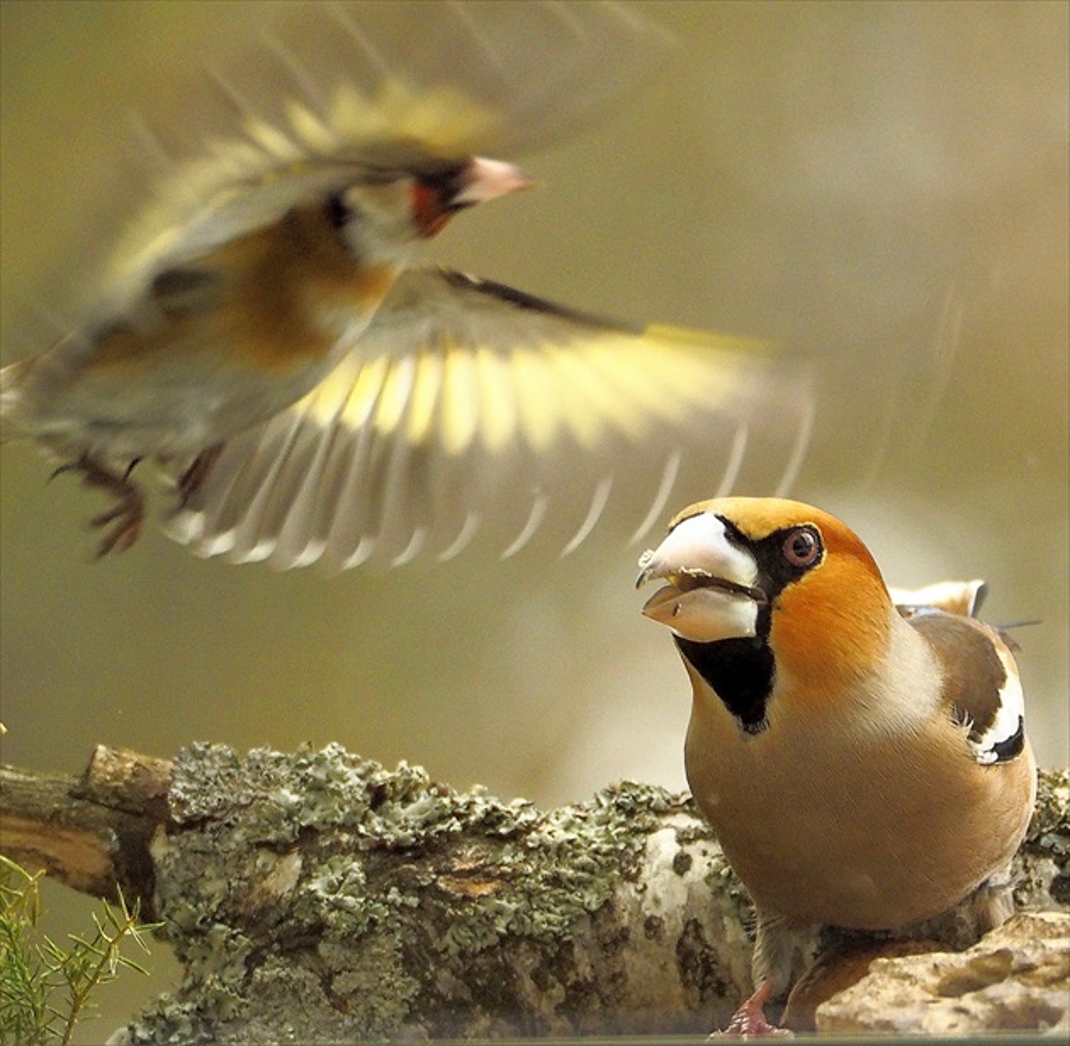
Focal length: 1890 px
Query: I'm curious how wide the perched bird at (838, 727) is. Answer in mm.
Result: I'd say 65 millimetres.
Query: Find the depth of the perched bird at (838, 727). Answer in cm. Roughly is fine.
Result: The depth is 36 centimetres.
